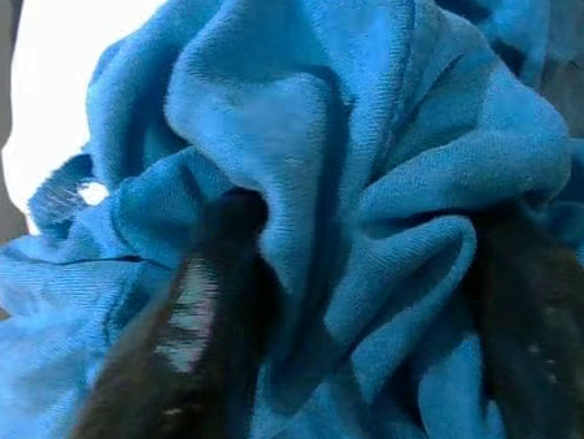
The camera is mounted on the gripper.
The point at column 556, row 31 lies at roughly 11.8 centimeters from the camera.
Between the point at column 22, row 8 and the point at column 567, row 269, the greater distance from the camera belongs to the point at column 22, row 8.
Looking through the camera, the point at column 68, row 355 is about 11.1 centimeters away.
